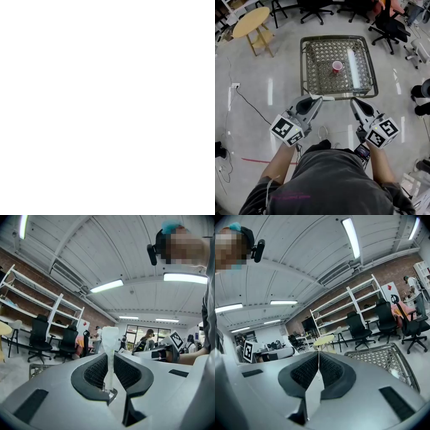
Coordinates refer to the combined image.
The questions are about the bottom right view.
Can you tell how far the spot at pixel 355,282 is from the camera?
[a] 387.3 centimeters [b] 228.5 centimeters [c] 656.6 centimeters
[b]
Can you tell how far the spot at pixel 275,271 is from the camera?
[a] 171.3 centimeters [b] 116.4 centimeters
[b]
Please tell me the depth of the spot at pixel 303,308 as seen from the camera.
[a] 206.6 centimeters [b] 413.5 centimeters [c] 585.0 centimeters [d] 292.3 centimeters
[b]
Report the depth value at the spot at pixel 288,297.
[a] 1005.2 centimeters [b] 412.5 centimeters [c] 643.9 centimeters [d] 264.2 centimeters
[d]
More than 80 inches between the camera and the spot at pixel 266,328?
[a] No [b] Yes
[b]
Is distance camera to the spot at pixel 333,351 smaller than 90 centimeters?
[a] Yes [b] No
[b]
